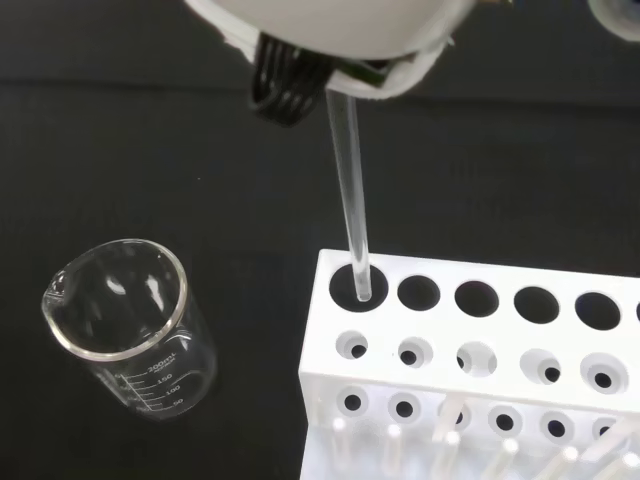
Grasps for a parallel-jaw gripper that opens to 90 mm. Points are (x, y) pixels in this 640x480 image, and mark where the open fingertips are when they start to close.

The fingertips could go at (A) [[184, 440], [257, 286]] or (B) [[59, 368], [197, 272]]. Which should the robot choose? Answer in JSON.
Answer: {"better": "B", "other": "misses"}

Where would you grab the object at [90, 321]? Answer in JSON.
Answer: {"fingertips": [[55, 371], [206, 277]]}

